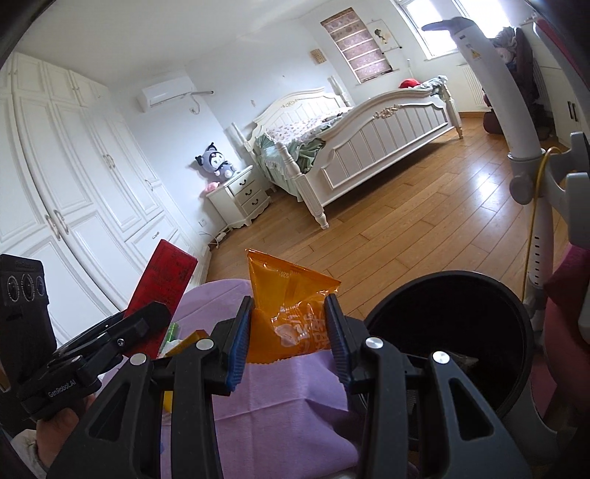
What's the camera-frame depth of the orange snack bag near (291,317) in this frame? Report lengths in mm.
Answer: 106 millimeters
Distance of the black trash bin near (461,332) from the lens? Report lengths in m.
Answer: 0.318 meters
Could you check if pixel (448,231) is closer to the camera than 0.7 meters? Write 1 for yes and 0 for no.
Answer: 0
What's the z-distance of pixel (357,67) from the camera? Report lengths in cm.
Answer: 284.7 centimeters
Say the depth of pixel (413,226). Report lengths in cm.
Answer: 112.7 centimeters
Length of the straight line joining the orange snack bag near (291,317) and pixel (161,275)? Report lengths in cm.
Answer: 8.7 centimeters
